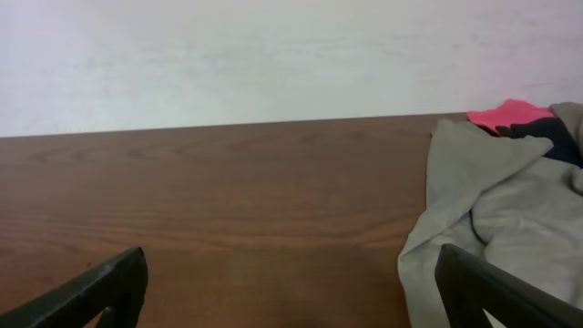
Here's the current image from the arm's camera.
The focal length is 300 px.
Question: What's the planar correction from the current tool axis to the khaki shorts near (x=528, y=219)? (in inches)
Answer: The in-plane displacement from the gripper axis to the khaki shorts near (x=528, y=219) amounts to 9.6 inches to the right and 4.2 inches down.

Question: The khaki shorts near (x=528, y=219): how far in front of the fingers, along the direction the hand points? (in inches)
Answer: Depth-wise, along the approach, the khaki shorts near (x=528, y=219) lie in front of the fingers by 7.0 inches.

